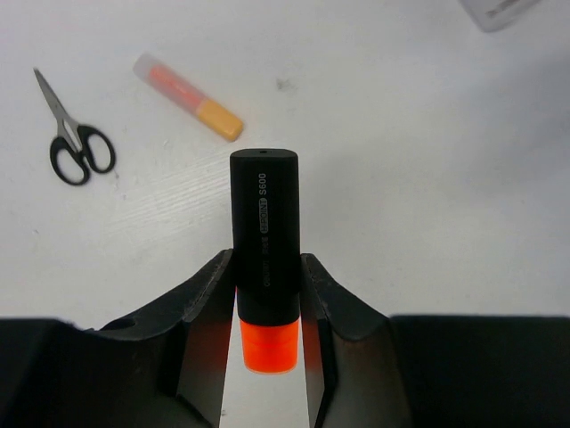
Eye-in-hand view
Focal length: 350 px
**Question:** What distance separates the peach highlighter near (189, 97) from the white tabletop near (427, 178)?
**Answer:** 26.8 cm

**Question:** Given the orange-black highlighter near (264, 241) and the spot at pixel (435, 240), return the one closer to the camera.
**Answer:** The orange-black highlighter near (264, 241)

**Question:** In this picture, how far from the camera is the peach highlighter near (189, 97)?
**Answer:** 34.1 cm

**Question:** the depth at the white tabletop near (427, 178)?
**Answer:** 38.5 cm

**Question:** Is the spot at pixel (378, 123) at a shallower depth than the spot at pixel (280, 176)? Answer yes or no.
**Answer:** No

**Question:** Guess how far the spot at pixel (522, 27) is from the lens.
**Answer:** 38.6 cm

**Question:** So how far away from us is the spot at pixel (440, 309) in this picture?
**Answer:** 39.8 cm

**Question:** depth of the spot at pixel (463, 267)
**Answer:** 39.7 cm

